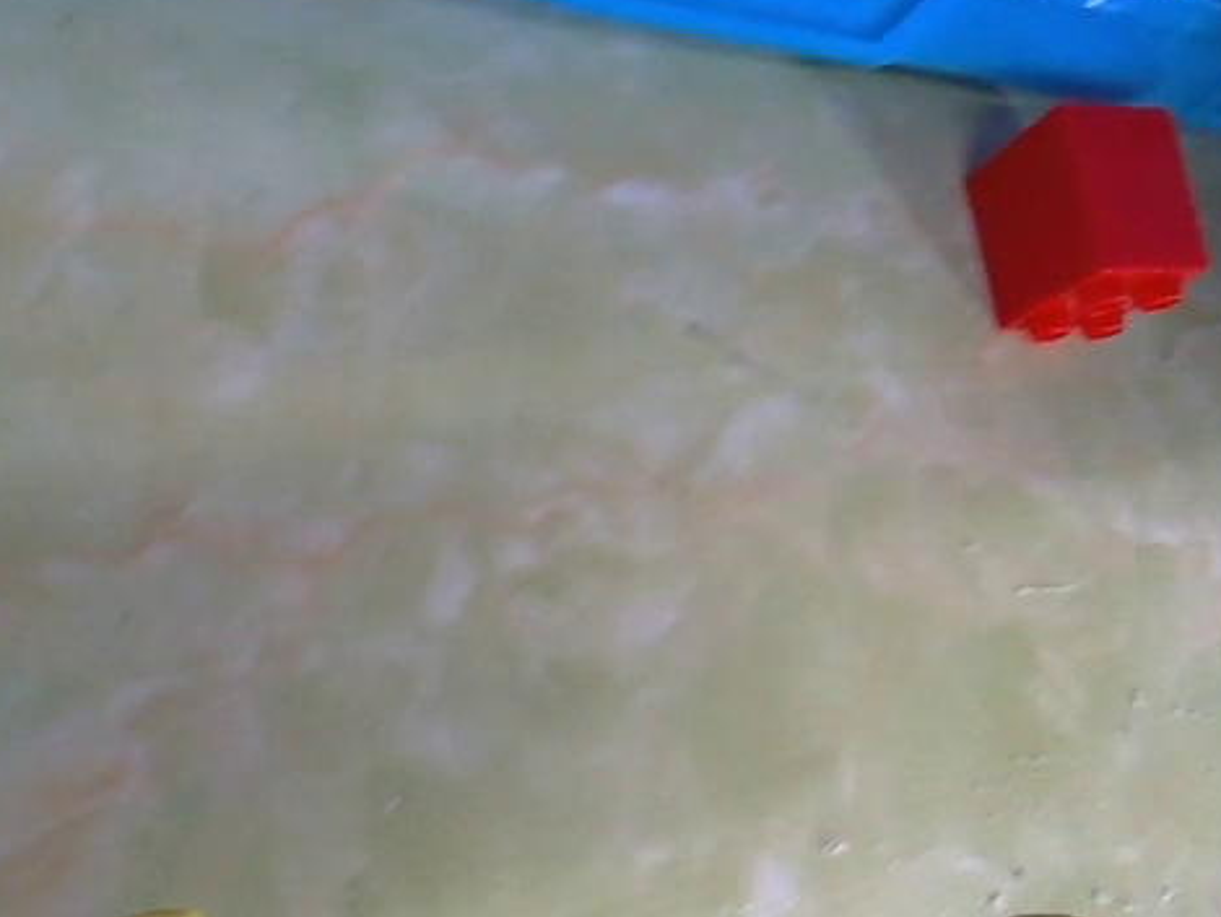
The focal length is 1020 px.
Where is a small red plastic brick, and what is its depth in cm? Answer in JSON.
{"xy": [1087, 209], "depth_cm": 21.1}
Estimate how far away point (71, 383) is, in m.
0.17
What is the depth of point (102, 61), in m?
0.18
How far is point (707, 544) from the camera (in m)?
0.20
